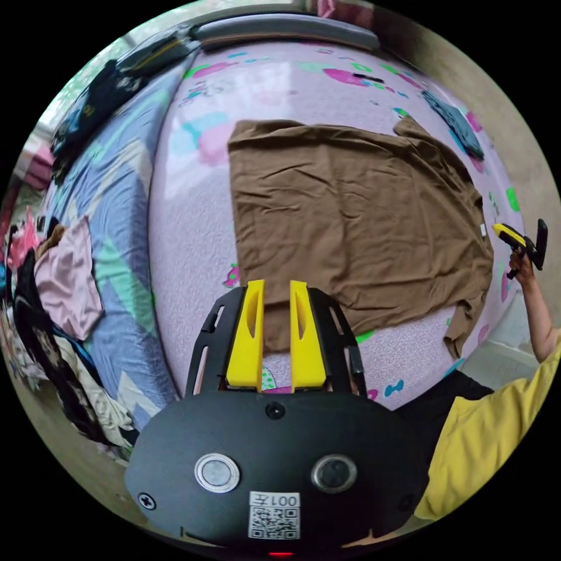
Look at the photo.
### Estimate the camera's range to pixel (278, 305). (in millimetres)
260mm

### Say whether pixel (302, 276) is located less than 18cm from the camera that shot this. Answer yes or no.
No

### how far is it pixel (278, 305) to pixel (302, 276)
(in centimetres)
6.2cm

